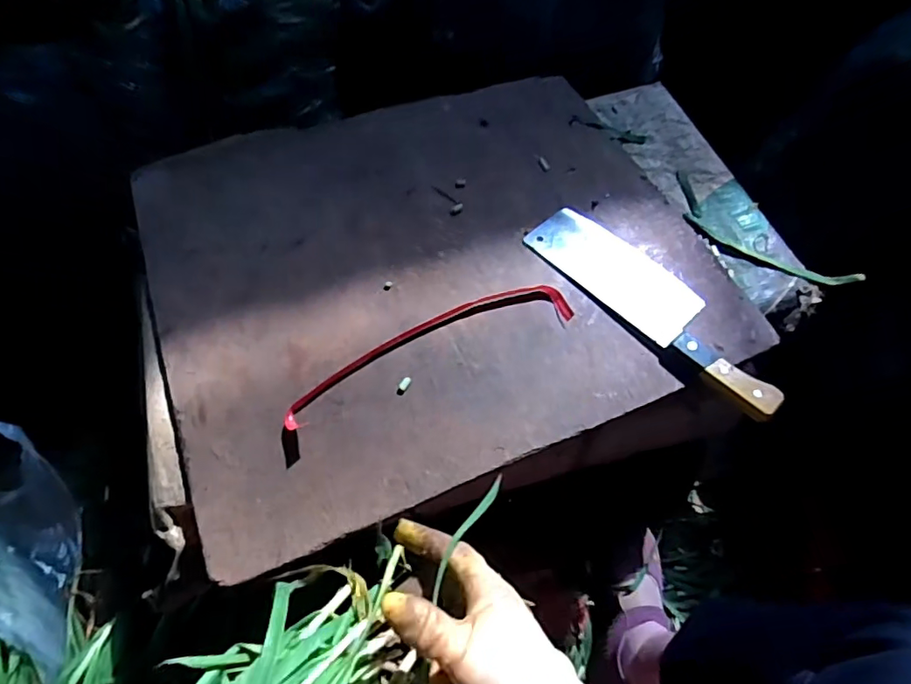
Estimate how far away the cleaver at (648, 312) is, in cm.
50.9
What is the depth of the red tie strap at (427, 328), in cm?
49.5
